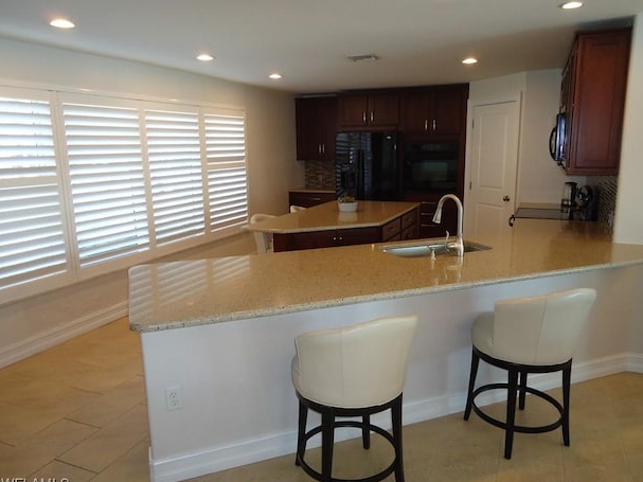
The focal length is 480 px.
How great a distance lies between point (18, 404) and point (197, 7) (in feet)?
8.45

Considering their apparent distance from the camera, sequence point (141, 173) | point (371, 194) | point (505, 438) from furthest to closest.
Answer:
point (371, 194) → point (141, 173) → point (505, 438)

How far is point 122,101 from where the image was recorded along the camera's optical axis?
4195 mm

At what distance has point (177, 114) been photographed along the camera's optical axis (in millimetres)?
4837

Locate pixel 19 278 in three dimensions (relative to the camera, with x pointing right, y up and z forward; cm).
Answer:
(-215, -26, 342)

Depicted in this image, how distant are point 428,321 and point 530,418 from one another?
818 millimetres

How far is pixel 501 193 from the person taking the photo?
216 inches

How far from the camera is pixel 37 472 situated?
2299mm

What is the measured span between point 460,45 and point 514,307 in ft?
7.67

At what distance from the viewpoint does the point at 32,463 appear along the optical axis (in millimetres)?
2373

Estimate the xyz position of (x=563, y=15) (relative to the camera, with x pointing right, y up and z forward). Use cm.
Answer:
(145, 136, 286)

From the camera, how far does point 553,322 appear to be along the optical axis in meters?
2.13

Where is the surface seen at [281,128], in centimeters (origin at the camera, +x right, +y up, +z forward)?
(-57, 158, 672)

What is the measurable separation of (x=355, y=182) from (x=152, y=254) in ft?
8.80

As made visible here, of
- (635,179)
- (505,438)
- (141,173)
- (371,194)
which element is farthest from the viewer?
(371,194)

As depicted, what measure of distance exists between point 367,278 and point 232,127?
3899mm

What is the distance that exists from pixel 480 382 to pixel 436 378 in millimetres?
342

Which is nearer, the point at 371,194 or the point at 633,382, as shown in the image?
the point at 633,382

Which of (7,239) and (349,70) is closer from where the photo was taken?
(7,239)

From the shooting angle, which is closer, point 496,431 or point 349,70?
point 496,431

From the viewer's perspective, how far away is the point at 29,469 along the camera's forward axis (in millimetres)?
2325

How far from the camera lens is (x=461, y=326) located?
268cm

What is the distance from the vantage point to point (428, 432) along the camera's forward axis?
2.54 m
